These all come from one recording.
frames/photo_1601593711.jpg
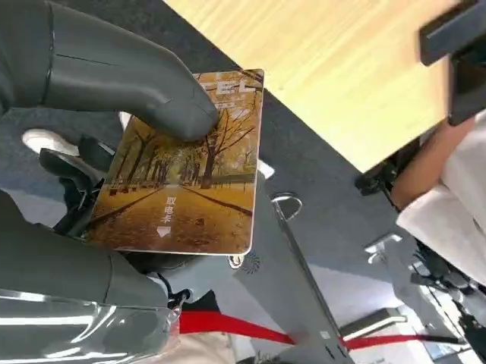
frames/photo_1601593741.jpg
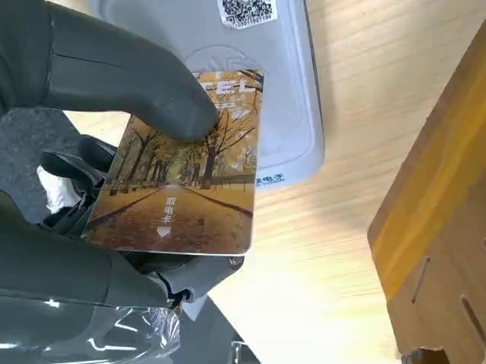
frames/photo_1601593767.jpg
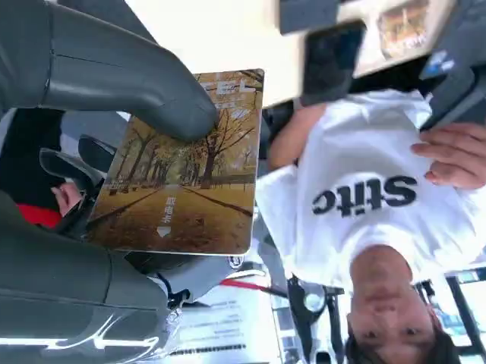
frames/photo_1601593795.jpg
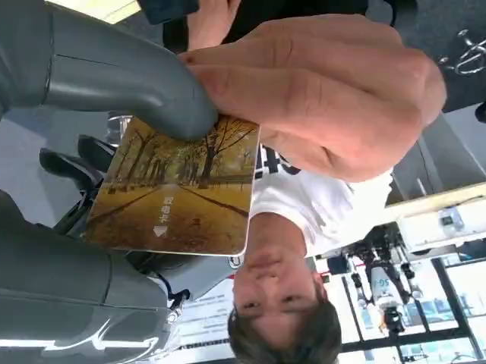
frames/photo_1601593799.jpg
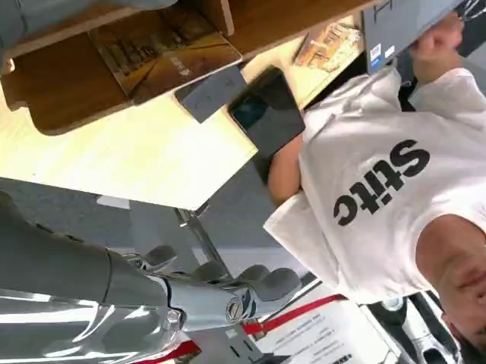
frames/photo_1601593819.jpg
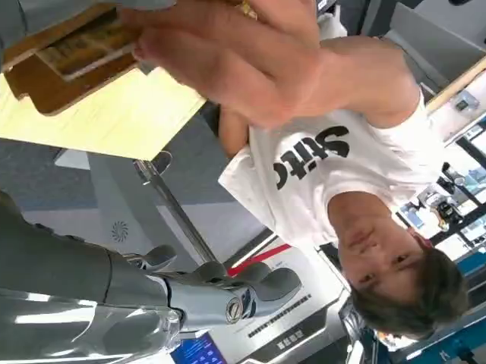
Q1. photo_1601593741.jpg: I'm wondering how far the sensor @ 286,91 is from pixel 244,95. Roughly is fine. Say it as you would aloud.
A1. Twenty-two millimetres.

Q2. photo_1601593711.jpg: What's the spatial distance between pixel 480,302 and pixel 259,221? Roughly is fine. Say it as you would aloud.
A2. Nine hundred seventy-one millimetres.

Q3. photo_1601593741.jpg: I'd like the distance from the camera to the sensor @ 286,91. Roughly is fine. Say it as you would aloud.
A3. One hundred fifty-eight millimetres.

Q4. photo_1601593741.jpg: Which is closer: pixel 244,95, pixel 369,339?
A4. Pixel 244,95.

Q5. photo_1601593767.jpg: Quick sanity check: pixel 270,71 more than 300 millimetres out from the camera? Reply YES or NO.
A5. YES.

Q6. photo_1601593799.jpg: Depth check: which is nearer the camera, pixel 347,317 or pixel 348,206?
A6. Pixel 348,206.

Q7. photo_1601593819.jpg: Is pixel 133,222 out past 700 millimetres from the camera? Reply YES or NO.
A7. YES.

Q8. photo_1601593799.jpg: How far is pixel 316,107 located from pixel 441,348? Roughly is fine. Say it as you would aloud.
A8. One thousand three hundred two millimetres.

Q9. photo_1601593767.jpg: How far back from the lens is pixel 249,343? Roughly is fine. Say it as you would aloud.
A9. Six thousand eight hundred thirty-seven millimetres.

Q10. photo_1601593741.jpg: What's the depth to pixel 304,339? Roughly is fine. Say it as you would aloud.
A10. Three hundred forty-two millimetres.

